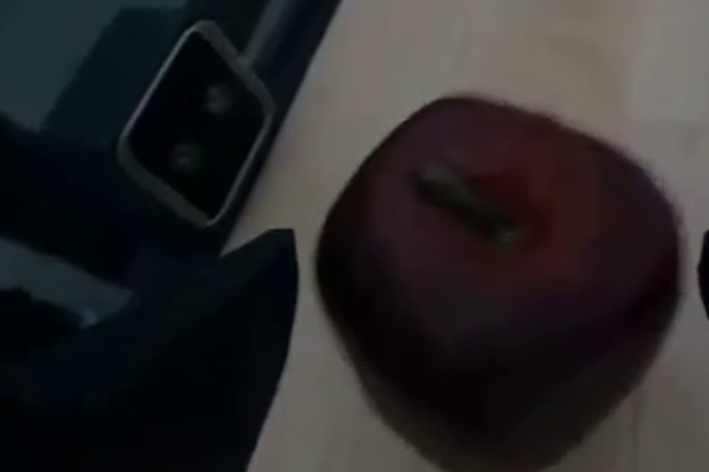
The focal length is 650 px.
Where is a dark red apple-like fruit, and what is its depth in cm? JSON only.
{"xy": [500, 241], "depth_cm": 9.9}
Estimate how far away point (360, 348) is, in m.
0.10
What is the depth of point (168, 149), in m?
0.16
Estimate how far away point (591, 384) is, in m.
0.10
